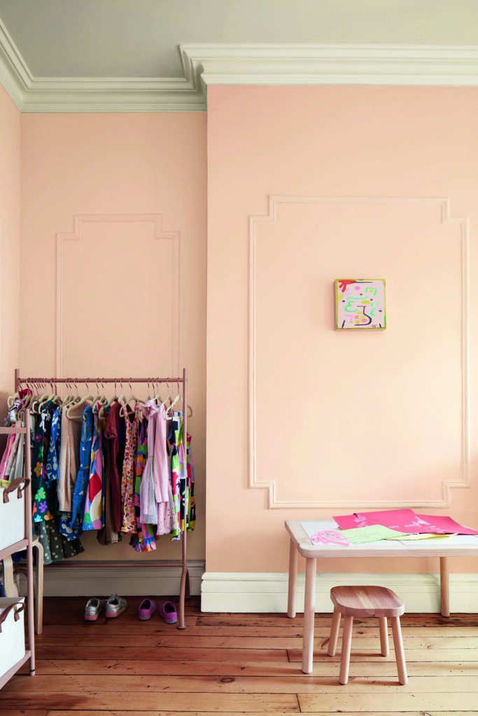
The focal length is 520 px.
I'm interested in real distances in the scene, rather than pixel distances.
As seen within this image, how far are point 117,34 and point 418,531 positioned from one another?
3.15 meters

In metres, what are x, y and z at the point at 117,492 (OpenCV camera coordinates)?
(-0.68, 0.75, 2.93)

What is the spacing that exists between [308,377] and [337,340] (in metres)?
0.29

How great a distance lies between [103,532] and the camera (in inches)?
120

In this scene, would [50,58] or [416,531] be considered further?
[50,58]

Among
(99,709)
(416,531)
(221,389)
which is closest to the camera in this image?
(99,709)

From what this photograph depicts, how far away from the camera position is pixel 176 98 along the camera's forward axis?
341 centimetres

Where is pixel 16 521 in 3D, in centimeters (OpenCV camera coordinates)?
(-99, 73, 233)

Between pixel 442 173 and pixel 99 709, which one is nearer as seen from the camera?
pixel 99 709

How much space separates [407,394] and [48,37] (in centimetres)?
292

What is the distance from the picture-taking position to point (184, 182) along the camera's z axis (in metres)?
3.44

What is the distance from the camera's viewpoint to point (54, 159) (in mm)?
3449

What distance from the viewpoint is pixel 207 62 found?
10.2 ft

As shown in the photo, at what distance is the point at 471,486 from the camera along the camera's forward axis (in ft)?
10.3

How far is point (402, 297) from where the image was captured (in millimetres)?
3174

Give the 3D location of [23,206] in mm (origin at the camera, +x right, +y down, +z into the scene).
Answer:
(-1419, -997, 3451)

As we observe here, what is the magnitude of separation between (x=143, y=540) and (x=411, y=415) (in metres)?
1.71

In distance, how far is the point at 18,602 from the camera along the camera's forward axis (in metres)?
2.19

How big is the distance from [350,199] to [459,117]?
840 mm

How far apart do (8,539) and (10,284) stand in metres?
1.69

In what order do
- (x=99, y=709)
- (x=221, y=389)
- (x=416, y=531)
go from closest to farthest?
(x=99, y=709), (x=416, y=531), (x=221, y=389)

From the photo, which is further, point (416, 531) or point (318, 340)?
point (318, 340)

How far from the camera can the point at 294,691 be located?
2242 millimetres
